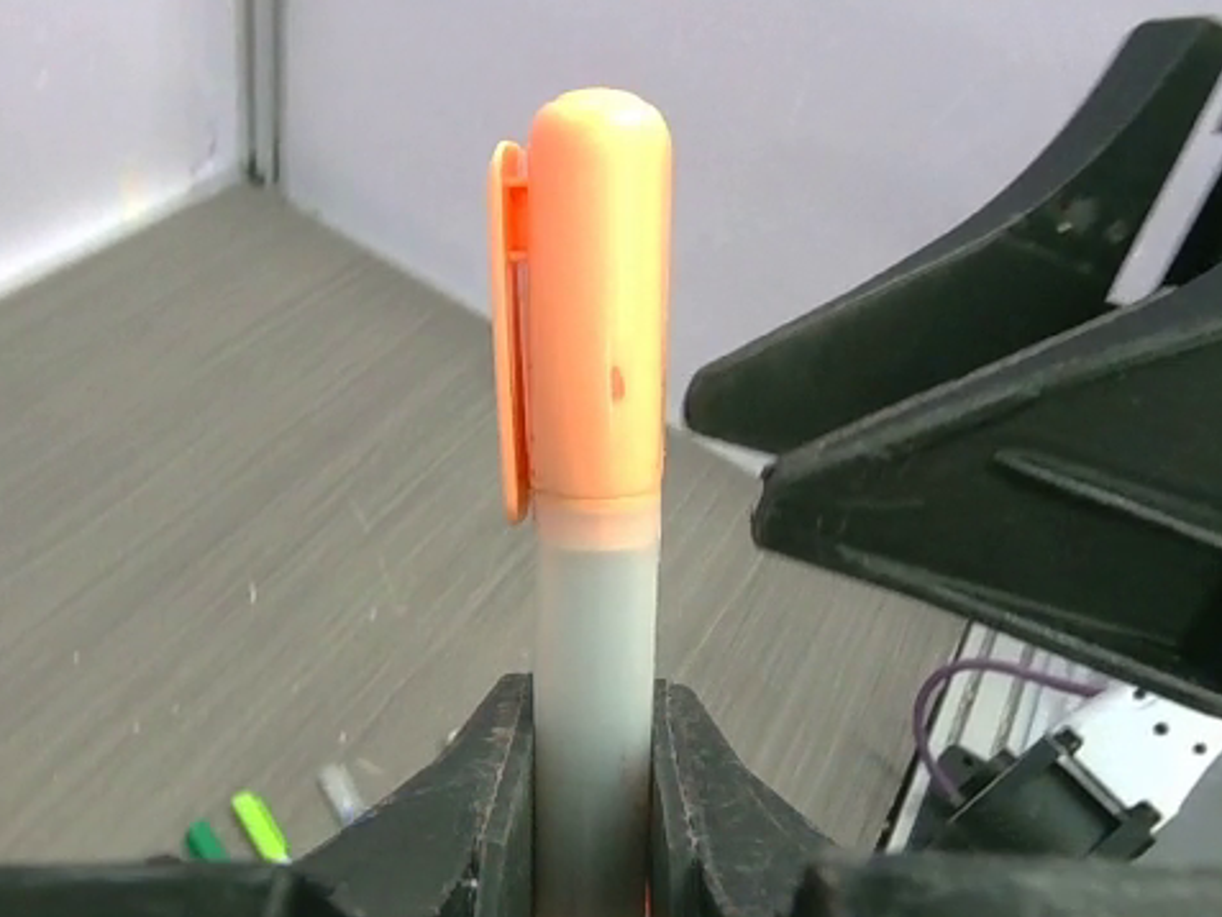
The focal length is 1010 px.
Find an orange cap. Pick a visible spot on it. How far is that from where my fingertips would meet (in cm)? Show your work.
Where the fingertips would meet: pixel (585, 700), depth ≈ 14.9 cm
Orange cap: pixel (580, 198), depth ≈ 9.5 cm
Ahead = object depth - fingertip depth = 9.5 - 14.9 = -5.4 cm
Right of the fingertips ≈ 0.0 cm
Down from the fingertips ≈ -5.4 cm
Straight-line distance = √(ahead² + right² + down²) = √((-5.4)² + 0.0² + (-5.4)²) = 7.6 cm
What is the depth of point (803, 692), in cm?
66.2
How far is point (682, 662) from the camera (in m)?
0.652
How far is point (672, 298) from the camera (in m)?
0.790
